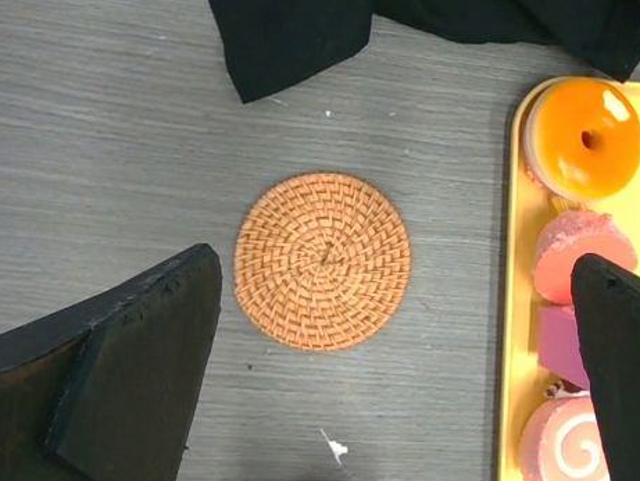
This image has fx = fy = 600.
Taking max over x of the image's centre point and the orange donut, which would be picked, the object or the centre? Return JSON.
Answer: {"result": "the object"}
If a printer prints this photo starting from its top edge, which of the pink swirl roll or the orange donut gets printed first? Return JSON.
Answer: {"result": "the orange donut"}
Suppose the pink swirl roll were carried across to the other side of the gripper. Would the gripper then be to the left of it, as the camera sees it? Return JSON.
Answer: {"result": "no"}
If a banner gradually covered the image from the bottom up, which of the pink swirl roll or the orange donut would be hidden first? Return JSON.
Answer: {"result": "the pink swirl roll"}
